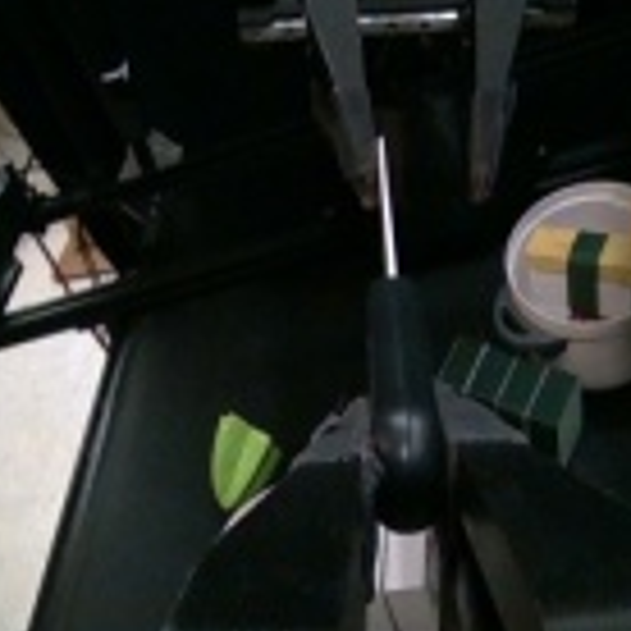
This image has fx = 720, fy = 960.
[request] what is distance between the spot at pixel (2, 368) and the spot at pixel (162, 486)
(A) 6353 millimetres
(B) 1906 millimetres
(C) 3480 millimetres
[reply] (B)
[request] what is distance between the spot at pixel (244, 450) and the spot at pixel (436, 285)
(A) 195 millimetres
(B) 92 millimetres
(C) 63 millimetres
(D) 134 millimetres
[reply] (A)
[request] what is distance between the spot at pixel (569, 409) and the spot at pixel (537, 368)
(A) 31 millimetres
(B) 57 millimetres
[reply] (A)
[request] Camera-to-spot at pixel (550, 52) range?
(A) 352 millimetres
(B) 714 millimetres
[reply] (B)
